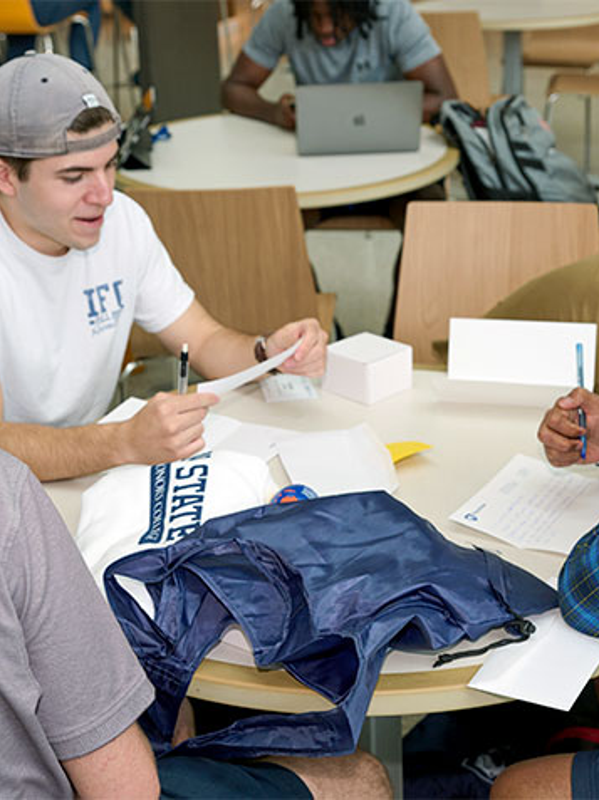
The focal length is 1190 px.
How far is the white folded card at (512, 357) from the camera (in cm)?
215.4
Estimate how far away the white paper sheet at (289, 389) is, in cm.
229.5
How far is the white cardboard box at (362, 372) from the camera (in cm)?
226.0
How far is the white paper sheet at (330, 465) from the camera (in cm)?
194.9
